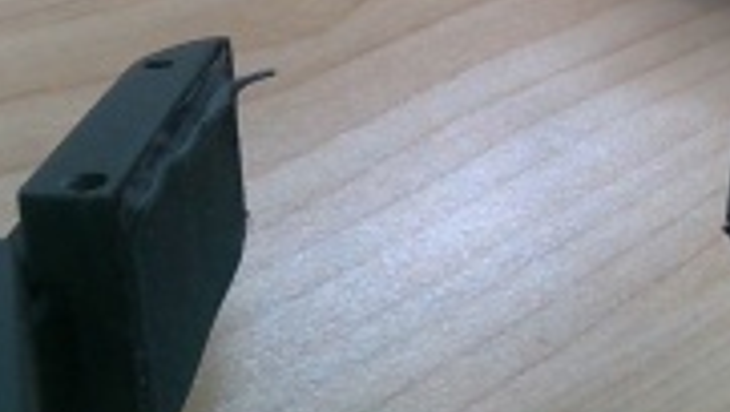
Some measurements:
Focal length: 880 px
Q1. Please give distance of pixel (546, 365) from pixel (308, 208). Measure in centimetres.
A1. They're about 4.3 cm apart.

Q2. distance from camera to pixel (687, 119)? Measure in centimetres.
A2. It's about 15.6 cm away.

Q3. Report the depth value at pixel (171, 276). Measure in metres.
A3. 0.081 m or so.

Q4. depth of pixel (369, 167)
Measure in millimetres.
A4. Depth: 141 mm.

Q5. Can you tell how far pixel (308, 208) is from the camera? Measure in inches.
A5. Roughly 5.3 in from the viewpoint.

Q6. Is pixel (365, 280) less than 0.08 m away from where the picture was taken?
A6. No.

